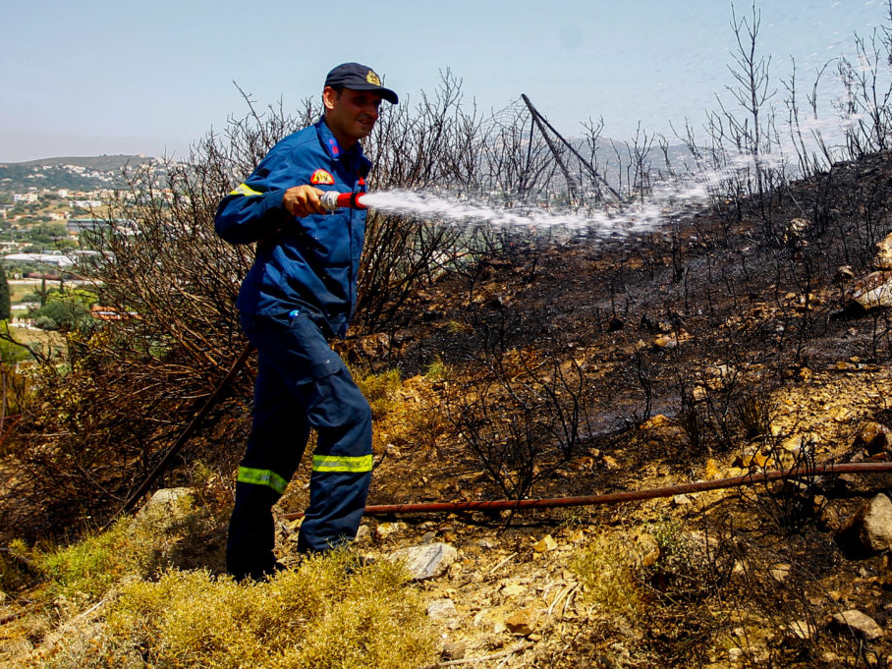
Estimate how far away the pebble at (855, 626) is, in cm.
192.1
